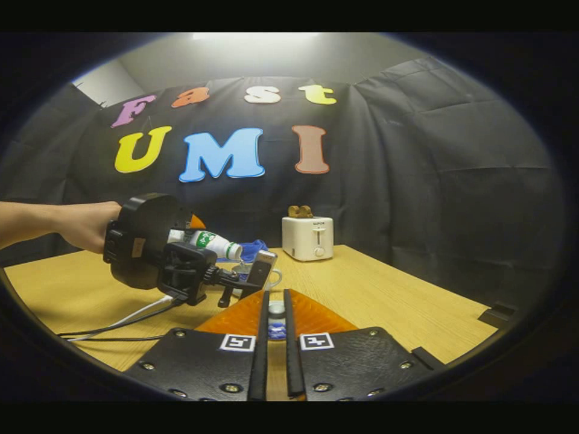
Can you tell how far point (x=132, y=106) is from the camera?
The depth is 64.1 cm.
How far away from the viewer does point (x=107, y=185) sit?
60.1 cm.
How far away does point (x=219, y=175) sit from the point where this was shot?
Maybe 71.7 cm.
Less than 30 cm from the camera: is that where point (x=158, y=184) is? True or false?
false
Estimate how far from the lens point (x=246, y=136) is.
Maybe 74.0 cm.
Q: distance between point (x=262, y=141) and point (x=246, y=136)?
I get 7.6 cm.
